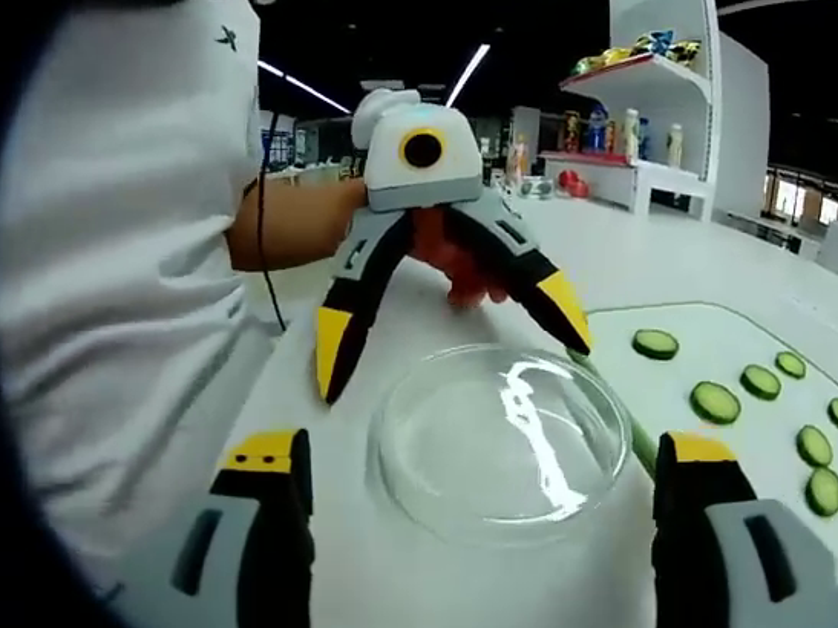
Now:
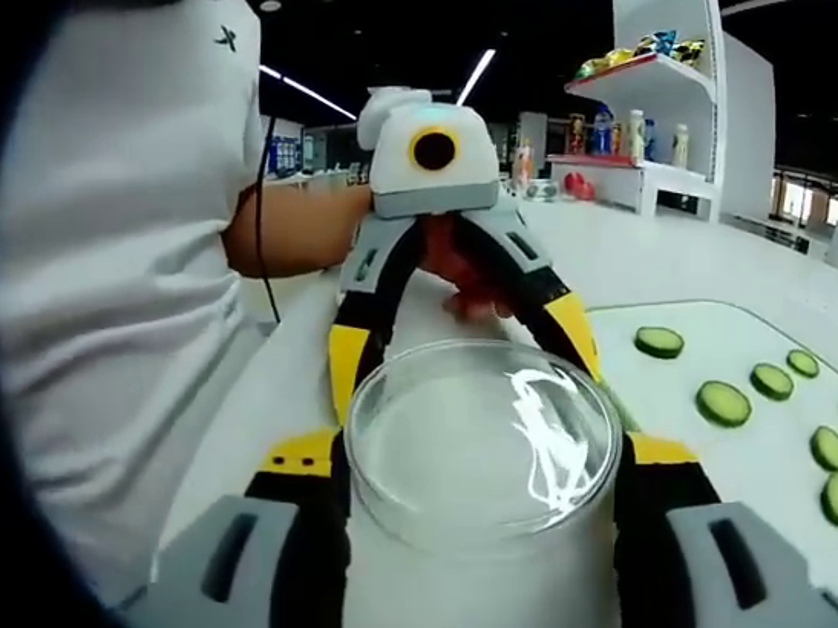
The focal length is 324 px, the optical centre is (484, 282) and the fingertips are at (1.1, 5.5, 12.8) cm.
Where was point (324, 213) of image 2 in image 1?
[317, 207]
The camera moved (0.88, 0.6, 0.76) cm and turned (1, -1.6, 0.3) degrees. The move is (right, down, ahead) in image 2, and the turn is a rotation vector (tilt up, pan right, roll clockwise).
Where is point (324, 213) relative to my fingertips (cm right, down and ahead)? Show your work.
Match in image 1: (317, 207)
Lens distortion: too large to triangulate
Depth ≈ 27.6 cm
Right of the camera ≈ -15.3 cm
Down from the camera ≈ -6.6 cm
From the fingertips = (right, down, depth) - fingertips = (-15.3, -6.6, 27.6) - (1.1, 5.5, 12.8) = (-16.4, -12.1, 14.8) cm
Between the fingers? no
